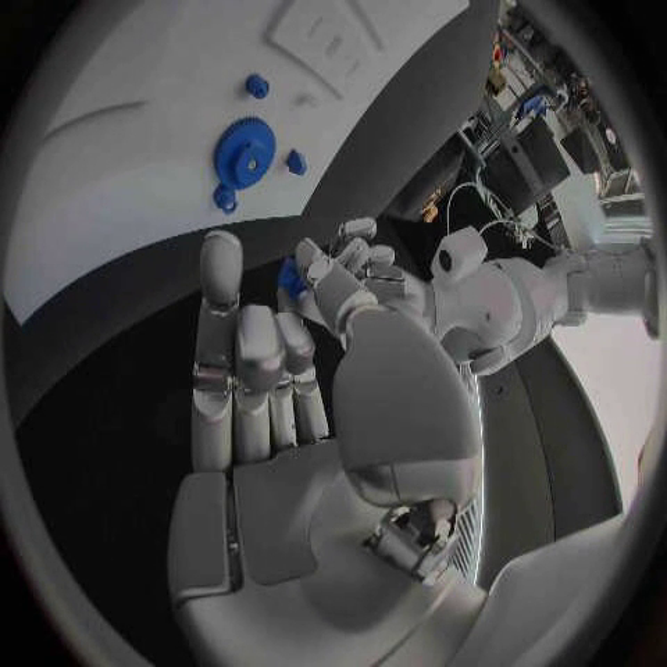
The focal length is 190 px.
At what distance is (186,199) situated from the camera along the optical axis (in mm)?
126

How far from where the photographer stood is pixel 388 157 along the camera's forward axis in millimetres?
318

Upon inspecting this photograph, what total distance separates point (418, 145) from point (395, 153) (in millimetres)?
98

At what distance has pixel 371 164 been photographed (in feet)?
1.012

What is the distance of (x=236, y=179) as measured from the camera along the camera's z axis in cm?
13.5

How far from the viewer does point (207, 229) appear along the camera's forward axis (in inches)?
7.00

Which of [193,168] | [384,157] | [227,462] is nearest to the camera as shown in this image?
[227,462]

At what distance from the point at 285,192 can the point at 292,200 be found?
0.025m

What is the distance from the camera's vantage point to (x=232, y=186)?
14.3cm

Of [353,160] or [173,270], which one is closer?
[173,270]

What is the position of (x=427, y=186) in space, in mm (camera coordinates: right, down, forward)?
(648, -763, 987)

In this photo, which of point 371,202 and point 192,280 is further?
point 371,202

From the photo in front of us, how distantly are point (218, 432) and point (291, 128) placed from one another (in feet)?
0.705

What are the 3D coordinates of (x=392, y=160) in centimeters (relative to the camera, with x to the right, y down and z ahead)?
(14.5, -30.9, 34.0)

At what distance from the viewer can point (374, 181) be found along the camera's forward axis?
0.374 meters

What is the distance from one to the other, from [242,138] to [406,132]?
13.12 inches

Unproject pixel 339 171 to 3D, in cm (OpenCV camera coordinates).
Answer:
(2.0, -21.4, 26.9)

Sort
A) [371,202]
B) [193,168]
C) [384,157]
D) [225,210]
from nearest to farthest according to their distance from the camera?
[193,168]
[225,210]
[384,157]
[371,202]

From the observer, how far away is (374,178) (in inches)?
14.36

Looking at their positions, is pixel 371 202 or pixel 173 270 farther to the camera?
pixel 371 202

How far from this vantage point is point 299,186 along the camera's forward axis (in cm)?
23.3

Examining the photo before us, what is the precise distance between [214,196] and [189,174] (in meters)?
0.037

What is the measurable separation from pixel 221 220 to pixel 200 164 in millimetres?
70
